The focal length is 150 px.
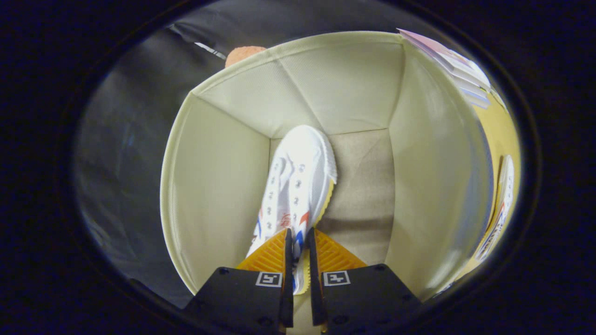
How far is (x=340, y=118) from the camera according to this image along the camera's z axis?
0.175 metres

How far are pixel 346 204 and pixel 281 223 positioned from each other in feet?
0.365

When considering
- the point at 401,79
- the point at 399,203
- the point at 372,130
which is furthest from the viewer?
the point at 372,130

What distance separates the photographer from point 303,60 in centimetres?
8.1

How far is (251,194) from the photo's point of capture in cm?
20.3

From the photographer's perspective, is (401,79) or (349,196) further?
(349,196)

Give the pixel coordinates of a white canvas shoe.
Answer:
(298, 181)

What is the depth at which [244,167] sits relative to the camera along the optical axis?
19.1 centimetres

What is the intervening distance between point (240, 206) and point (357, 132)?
204 mm

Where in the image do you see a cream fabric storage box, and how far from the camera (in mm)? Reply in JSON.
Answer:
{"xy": [219, 177], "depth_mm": 152}

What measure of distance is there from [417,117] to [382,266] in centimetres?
13.0

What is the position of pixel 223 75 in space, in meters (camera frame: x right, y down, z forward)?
(-0.064, -0.092, 0.087)

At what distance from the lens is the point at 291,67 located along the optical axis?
89 millimetres

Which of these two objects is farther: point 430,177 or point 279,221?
point 279,221

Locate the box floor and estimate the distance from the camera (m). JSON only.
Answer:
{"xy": [363, 186], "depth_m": 0.210}

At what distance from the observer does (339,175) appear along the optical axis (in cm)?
22.6

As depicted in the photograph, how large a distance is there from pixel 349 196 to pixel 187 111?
0.786 ft

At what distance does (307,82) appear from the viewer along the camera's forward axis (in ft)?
0.359

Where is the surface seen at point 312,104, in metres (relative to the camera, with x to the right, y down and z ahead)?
(0.012, -0.084, 0.146)

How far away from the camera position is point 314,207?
0.142 m
